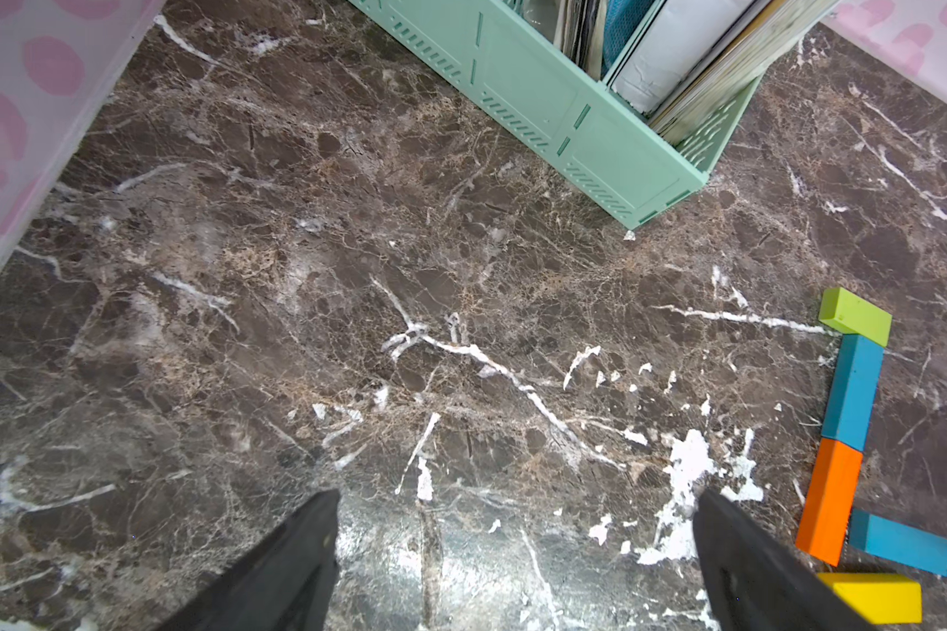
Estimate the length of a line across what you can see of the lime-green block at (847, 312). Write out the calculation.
Physical span: about 6.4 cm
Edges: (822, 300), (888, 333)
Span in the image = sqrt((888 - 822)^2 + (333 - 300)^2) = 74 px
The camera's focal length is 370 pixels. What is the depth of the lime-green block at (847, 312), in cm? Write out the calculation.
Depth = focal length * physical span / span in the image = 370 * 6.4 / 74 = 32.0 cm
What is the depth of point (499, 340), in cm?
27.6
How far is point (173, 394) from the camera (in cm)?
23.2
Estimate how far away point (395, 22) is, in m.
0.268
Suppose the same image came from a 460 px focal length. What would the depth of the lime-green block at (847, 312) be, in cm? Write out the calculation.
Depth = focal length * physical span / span in the image = 460 * 6.4 / 74 = 39.8 cm
